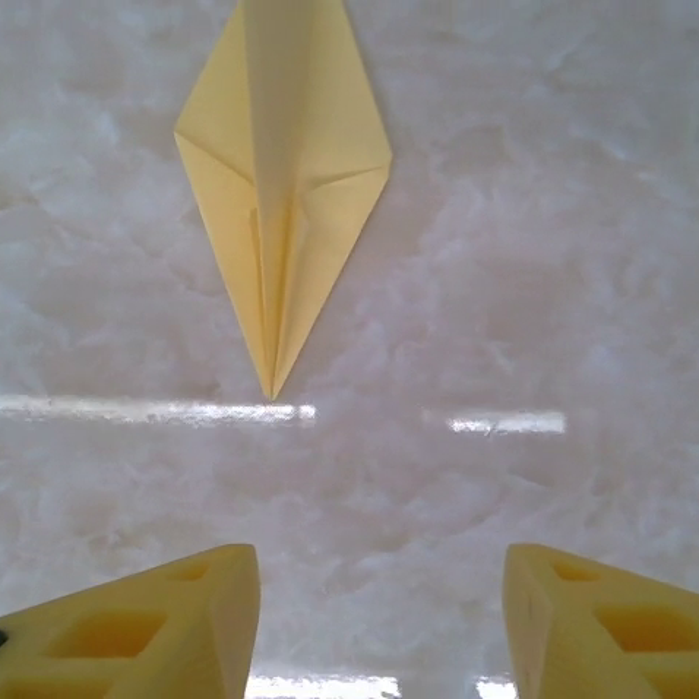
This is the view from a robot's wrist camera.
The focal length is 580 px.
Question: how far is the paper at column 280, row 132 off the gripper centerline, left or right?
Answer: left by 0.05 m

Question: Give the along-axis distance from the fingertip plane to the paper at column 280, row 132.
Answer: about 0.24 m

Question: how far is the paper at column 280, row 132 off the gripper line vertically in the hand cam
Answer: up by 0.05 m

